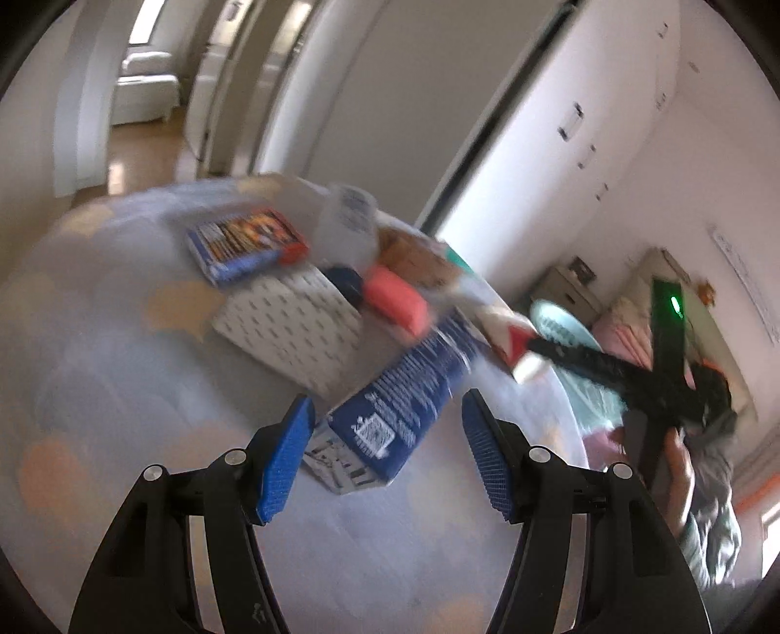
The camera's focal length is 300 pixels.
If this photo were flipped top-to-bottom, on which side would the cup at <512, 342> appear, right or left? Right
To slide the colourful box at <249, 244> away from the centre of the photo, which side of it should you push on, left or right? Right
